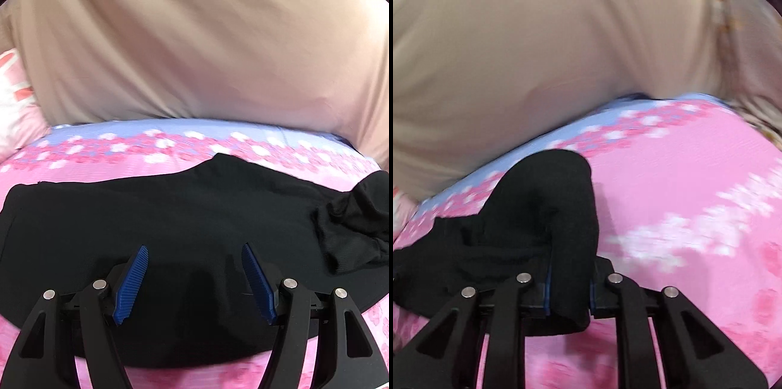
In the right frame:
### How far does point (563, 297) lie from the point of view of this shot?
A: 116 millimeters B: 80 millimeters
B: 80 millimeters

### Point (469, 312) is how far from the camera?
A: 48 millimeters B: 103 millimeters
A: 48 millimeters

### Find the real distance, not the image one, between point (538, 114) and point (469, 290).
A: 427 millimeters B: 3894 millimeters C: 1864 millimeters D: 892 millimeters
A: 427 millimeters

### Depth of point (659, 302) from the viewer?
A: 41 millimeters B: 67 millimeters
B: 67 millimeters

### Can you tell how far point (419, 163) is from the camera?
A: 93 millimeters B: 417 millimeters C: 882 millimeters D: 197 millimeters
B: 417 millimeters

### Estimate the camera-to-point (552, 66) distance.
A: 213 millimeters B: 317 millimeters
B: 317 millimeters

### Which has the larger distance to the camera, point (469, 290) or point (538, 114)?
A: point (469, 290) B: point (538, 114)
B: point (538, 114)

